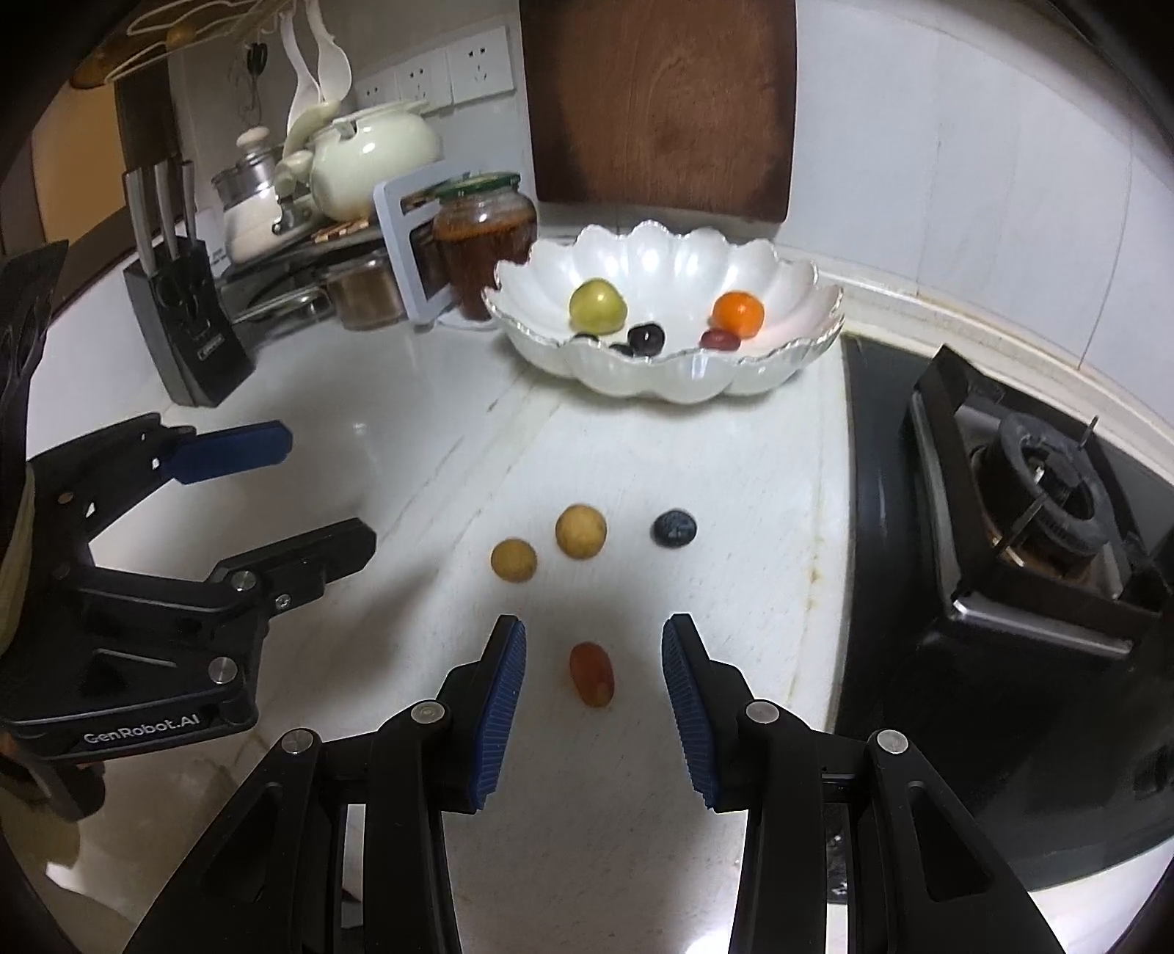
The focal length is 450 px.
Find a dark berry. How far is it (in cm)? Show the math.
Location: (674, 527)
Edge pixels: (653, 540), (694, 519)
Size in pixels = √((694 - 653)² + (540 - 519)²) = 46 px
Physical size ≈ 2.3 cm
Depth = focal length · physical size / size in pixels = 450 · 2.3 / 46 = 22.5 cm
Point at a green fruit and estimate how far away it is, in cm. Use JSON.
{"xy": [597, 305], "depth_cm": 33.5}
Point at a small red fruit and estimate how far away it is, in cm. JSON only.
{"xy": [591, 674], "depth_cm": 17.7}
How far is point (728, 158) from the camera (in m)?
0.311
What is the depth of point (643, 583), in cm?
21.8
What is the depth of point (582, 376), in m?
0.272
